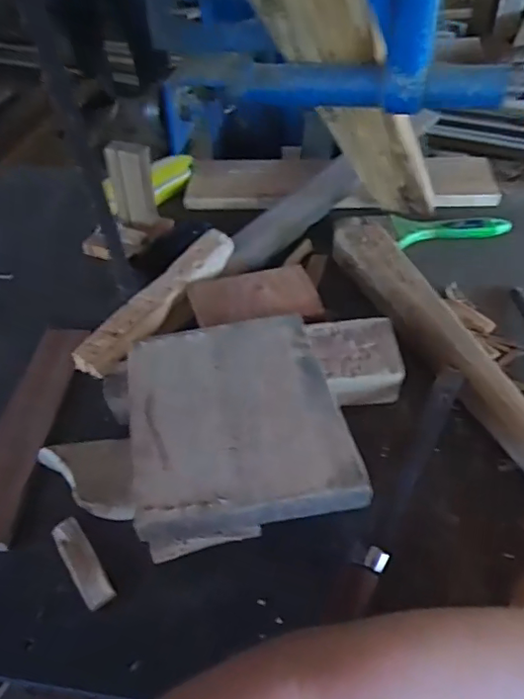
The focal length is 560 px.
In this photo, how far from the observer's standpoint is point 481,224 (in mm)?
631

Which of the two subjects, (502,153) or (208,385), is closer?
(208,385)

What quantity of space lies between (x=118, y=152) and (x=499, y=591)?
0.50 m

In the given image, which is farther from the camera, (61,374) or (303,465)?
(61,374)

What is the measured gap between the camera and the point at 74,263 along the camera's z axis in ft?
2.33

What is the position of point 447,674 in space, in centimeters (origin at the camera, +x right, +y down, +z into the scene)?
(8.8, 15.4, 26.3)

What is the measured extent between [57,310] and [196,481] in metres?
0.41

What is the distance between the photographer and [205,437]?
36.4cm

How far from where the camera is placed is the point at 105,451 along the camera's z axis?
16.29 inches

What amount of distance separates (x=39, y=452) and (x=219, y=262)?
24.5cm

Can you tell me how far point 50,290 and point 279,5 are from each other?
443 mm

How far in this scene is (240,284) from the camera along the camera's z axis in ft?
1.70

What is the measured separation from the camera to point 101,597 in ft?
1.19

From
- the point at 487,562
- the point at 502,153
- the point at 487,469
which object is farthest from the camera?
the point at 502,153

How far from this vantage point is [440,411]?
0.44 meters

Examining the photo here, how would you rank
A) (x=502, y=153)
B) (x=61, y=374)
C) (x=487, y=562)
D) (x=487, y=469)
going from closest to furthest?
(x=487, y=562) → (x=487, y=469) → (x=61, y=374) → (x=502, y=153)

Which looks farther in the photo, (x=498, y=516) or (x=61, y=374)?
(x=61, y=374)

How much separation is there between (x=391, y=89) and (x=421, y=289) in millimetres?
195

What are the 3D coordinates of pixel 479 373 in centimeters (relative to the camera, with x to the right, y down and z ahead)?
(17.3, 1.9, 44.4)

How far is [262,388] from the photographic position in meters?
0.40

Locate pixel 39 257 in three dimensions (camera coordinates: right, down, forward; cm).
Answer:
(-25.8, -10.6, 64.2)

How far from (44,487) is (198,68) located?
322 mm

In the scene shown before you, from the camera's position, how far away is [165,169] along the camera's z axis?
672mm
